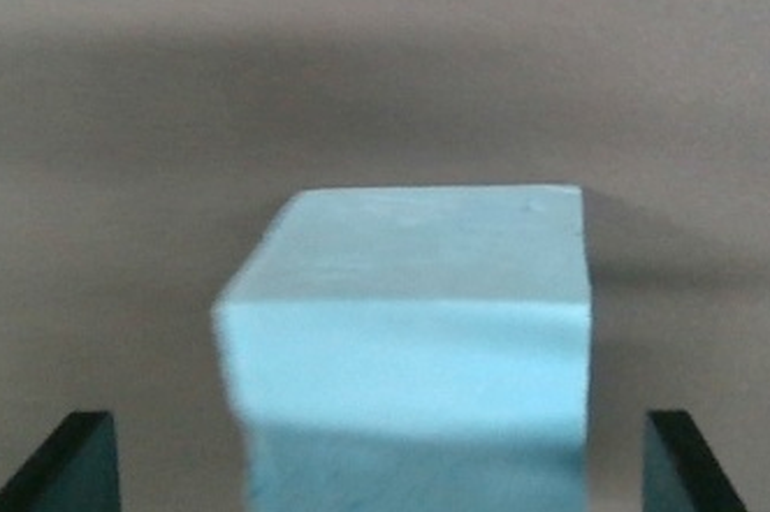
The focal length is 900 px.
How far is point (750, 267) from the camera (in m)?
0.200
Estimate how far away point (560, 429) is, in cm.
13.9
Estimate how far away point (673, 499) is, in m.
0.128
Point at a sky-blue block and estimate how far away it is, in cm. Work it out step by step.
Position in the image: (402, 330)
Edge pixels: (230, 400), (585, 400)
Apparent size = 585 - 230 = 355 px
Actual size ≈ 5.6 cm
Distance from the camera = focal length × actual size / apparent size = 900 × 5.6 / 355 = 14.2 cm
